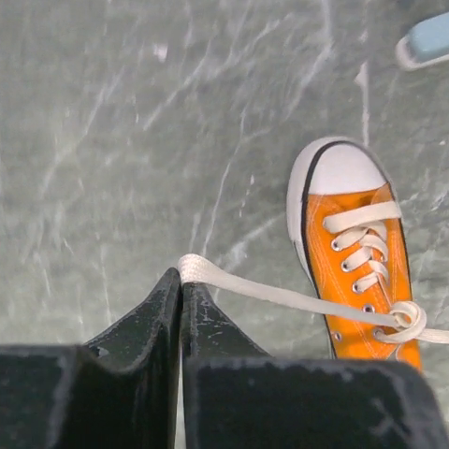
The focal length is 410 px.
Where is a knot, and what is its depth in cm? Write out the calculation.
Pixel: (408, 312)
Endpoints: (391, 343), (416, 304)
Size in the image = √((416 - 391)² + (343 - 304)²) = 46 px
Actual size ≈ 3.4 cm
Distance = focal length × actual size / size in the image = 410 × 3.4 / 46 = 30.3 cm
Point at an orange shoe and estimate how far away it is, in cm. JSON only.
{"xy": [341, 208], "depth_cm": 29.7}
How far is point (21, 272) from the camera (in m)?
0.33
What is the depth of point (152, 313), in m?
0.10
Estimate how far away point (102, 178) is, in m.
0.34
